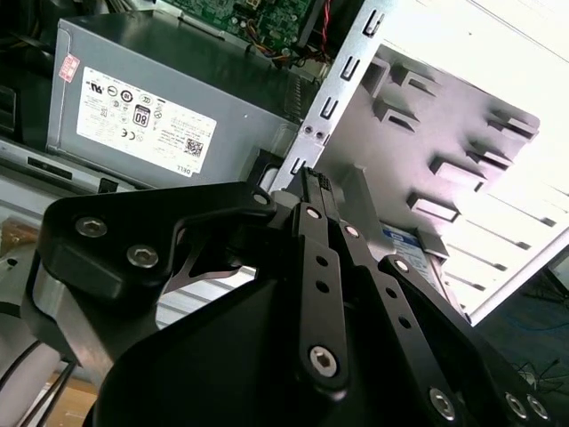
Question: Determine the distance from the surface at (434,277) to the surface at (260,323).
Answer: Roughly 32.7 cm

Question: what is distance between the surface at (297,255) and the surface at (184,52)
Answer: Roughly 19.4 cm

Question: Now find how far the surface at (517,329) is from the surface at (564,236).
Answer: Roughly 155.1 cm

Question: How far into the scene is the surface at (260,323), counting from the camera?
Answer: Roughly 7.7 cm

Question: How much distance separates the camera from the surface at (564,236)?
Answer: Roughly 42.8 cm

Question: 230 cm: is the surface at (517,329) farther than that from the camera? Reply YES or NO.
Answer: NO

